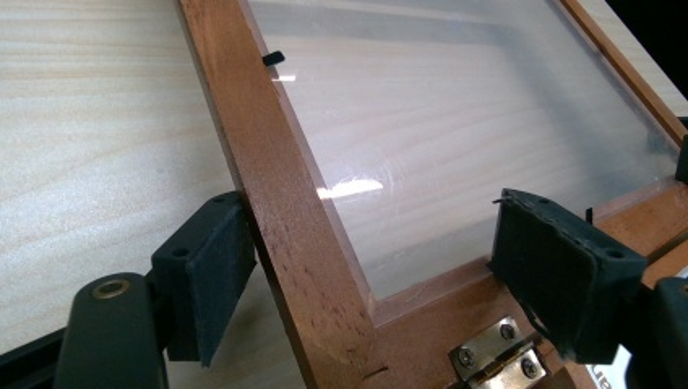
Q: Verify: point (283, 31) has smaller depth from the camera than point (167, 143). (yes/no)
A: No.
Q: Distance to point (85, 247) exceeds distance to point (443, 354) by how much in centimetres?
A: 3.1
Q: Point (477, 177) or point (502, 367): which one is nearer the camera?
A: point (502, 367)
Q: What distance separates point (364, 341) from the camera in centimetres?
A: 6.9
